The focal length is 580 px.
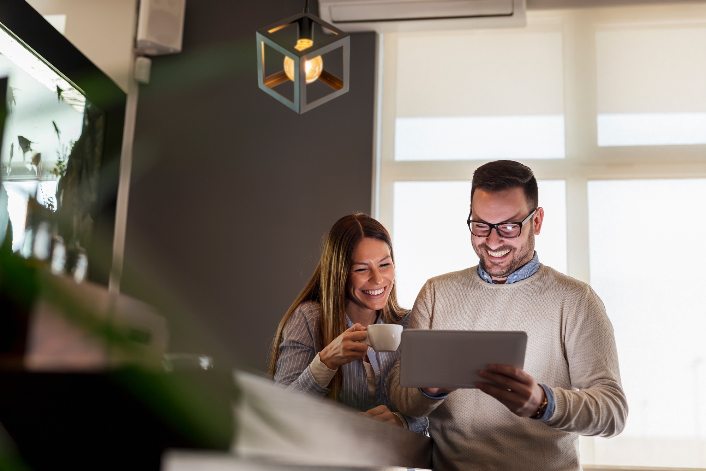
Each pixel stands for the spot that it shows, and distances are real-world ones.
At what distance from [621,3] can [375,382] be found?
2537 millimetres

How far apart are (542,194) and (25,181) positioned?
2.64 meters

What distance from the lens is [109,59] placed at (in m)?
3.56

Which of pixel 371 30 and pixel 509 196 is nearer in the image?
pixel 509 196

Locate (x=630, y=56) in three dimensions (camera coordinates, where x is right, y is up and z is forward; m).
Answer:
(1.58, 1.02, 3.33)

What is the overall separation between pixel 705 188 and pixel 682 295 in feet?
1.98

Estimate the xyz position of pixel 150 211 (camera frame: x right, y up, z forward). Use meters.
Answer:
(-1.24, 0.14, 3.57)

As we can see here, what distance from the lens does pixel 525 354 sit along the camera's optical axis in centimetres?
139

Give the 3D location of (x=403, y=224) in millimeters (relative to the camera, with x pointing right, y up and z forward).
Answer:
(293, 61, 3379)

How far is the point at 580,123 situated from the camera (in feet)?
10.9

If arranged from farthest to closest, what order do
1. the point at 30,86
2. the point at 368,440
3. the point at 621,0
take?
the point at 621,0, the point at 30,86, the point at 368,440

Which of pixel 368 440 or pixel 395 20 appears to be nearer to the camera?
pixel 368 440

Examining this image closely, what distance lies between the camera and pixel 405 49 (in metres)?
3.53

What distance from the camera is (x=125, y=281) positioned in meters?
0.39

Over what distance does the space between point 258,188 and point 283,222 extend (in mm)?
265

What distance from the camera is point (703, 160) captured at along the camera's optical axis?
3.20 meters

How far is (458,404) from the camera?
169cm

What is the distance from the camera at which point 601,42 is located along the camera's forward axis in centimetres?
337

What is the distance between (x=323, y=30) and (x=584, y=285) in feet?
7.39

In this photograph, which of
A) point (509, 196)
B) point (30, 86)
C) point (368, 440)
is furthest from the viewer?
point (30, 86)

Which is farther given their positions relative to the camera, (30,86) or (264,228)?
(264,228)

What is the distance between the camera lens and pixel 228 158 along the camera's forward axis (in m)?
3.53

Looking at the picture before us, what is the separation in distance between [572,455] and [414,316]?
2.01 feet
